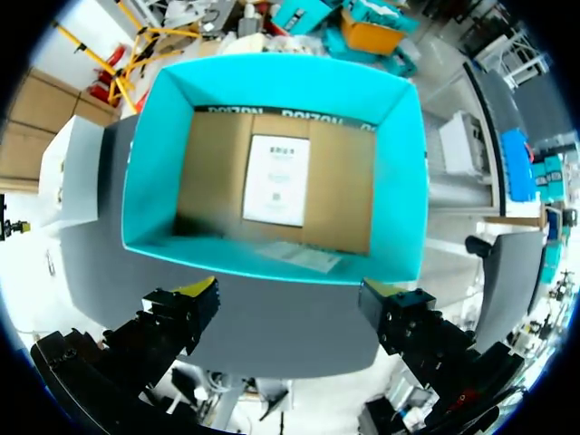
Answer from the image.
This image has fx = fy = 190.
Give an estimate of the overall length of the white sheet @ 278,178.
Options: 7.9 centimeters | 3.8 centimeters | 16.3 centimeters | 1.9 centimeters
16.3 centimeters
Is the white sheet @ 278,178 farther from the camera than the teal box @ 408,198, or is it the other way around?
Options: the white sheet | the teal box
the white sheet
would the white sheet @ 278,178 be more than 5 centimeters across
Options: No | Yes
Yes
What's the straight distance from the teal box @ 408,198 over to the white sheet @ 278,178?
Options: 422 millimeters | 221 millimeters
221 millimeters
